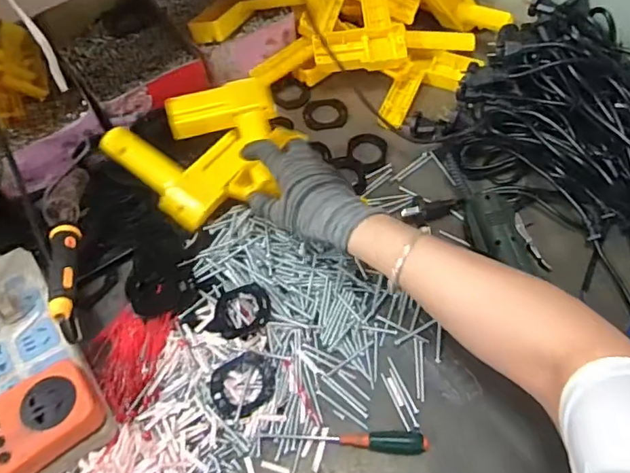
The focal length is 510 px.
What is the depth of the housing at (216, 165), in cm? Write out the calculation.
Edge pixels: (121, 166), (269, 88)
Physical size ≈ 18.4 cm
Size in pixels = sqrt((269 - 121)^2 + (166 - 88)^2) = 167 px
Distance = focal length * physical size / size in pixels = 510 * 18.4 / 167 = 56.2 cm
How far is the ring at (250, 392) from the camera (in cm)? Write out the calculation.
Edge pixels: (243, 352), (243, 418)
Physical size ≈ 6.0 cm
Size in pixels = 418 - 352 = 66 px
Distance = focal length * physical size / size in pixels = 510 * 6.0 / 66 = 46.4 cm
